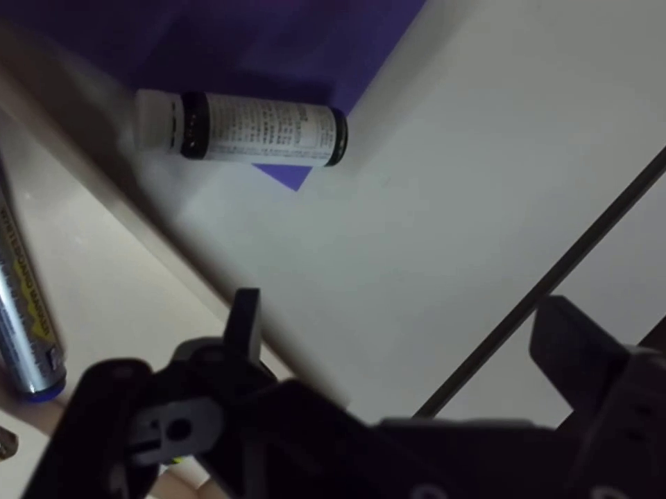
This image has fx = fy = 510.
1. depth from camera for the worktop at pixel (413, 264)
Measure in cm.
28.3 cm
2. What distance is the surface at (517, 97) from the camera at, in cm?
26.6 cm
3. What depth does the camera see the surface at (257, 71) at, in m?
0.196 m
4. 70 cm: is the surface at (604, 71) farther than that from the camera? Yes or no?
no
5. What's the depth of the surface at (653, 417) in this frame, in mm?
93 mm
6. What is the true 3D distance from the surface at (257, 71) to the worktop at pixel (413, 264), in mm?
137 mm
